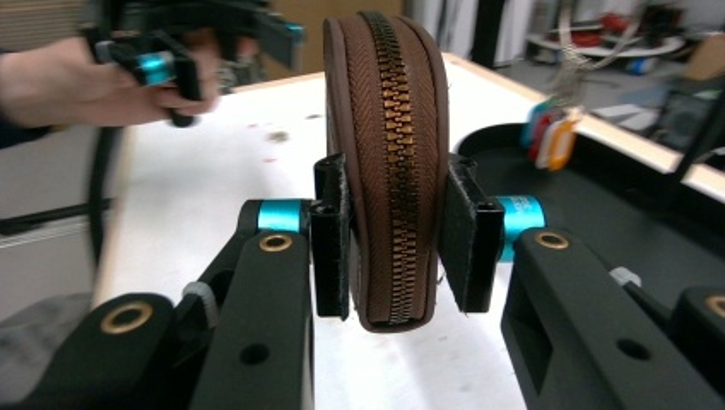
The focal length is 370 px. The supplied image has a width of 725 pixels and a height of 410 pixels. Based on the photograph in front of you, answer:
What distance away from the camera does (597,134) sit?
0.452 meters

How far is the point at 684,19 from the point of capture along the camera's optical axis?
2403mm

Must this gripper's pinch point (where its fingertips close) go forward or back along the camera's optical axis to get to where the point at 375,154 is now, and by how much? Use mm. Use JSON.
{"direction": "back", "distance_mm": 19}

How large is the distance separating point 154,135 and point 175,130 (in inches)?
0.97

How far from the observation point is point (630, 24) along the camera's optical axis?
2.451 meters

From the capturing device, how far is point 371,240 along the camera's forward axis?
0.101m

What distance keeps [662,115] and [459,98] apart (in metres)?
1.213

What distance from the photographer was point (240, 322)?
53mm

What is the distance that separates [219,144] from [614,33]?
2.944 metres

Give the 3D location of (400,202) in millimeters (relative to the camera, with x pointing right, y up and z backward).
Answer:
(10, 1, -98)

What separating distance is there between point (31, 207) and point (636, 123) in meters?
2.309

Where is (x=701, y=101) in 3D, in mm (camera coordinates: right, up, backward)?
(1090, 330, -1186)

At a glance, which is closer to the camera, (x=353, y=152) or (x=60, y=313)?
(x=353, y=152)

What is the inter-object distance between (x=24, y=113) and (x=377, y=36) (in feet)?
1.005

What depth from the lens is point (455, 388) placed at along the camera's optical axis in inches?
8.03

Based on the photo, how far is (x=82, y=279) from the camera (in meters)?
1.089

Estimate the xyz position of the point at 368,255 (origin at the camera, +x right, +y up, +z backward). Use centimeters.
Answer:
(0.2, -1.4, -10.2)

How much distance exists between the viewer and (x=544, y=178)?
1.183 feet

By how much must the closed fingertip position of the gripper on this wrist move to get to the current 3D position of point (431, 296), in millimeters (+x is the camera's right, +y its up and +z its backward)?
(13, -22, -2)

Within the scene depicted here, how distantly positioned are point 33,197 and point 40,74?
153.9cm

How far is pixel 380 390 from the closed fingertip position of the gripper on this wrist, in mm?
134

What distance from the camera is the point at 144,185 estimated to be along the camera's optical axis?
0.376 metres

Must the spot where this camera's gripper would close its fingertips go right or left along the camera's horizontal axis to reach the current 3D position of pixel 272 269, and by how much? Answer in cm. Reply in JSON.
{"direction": "left", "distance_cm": 2.4}

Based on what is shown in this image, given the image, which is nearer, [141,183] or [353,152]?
[353,152]

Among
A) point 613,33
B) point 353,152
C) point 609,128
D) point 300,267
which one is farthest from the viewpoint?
point 613,33

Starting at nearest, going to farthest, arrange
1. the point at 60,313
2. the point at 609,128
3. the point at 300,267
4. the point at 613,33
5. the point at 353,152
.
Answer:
the point at 300,267 → the point at 353,152 → the point at 60,313 → the point at 609,128 → the point at 613,33

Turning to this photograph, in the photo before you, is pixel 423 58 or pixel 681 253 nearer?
pixel 423 58
